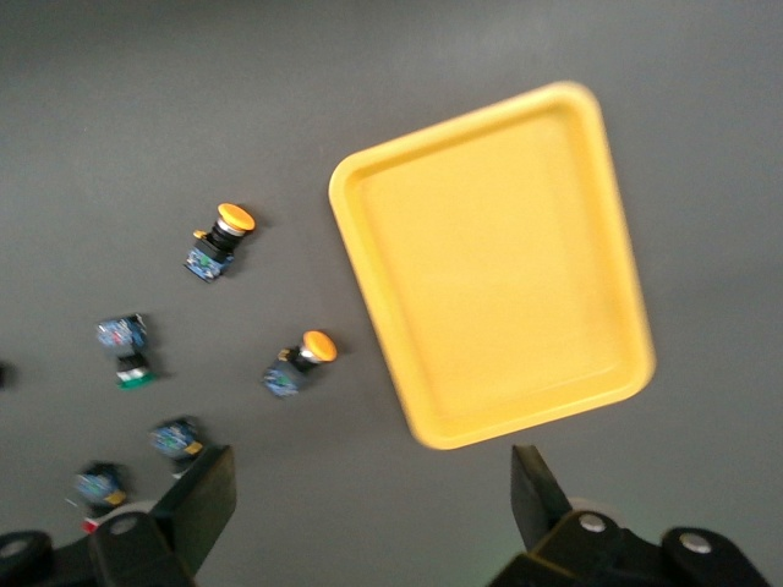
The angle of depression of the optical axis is 75 degrees.
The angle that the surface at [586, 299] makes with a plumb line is 90 degrees.
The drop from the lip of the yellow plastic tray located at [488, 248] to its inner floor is 0.028m.
